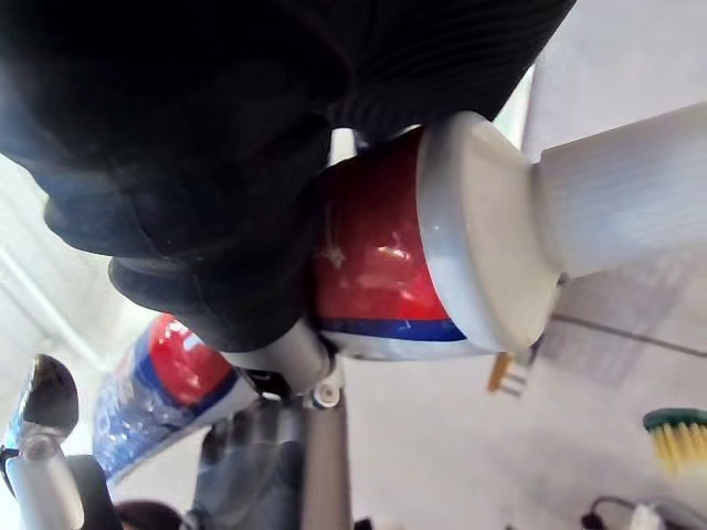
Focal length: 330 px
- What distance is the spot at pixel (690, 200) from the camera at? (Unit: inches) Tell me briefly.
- In this image, the depth of the spot at pixel (690, 200) is roughly 2.4 inches.
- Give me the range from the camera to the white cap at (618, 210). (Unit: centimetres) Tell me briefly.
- The distance from the camera to the white cap at (618, 210) is 6.6 centimetres.
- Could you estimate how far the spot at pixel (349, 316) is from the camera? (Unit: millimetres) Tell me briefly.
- The z-distance from the camera to the spot at pixel (349, 316) is 83 millimetres.
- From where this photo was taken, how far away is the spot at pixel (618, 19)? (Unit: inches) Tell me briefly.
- The estimated depth of the spot at pixel (618, 19) from the camera is 12.2 inches.
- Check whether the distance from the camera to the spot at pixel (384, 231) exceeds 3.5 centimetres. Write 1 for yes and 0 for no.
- 1
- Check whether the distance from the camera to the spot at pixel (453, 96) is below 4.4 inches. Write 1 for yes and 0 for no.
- 1
